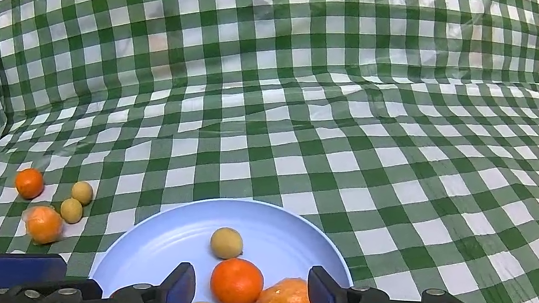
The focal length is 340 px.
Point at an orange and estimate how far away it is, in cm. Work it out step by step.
Position in the image: (236, 284)
Endpoints: (211, 275), (260, 291)
Span in pixels = sqrt((260 - 211)**2 + (291 - 275)**2) = 52 px
Real span ~ 3.8 cm
Distance = focal length * real span / span in pixels = 340 * 3.8 / 52 = 24.8 cm
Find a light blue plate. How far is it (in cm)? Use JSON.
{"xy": [283, 243], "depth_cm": 28.9}
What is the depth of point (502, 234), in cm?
27.7
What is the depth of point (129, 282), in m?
0.266
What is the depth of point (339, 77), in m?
0.561
